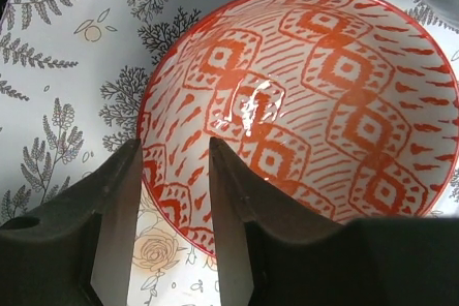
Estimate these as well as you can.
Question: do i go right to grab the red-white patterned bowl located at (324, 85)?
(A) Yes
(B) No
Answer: (A) Yes

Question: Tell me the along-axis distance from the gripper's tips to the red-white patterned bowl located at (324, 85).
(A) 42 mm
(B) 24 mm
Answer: (A) 42 mm

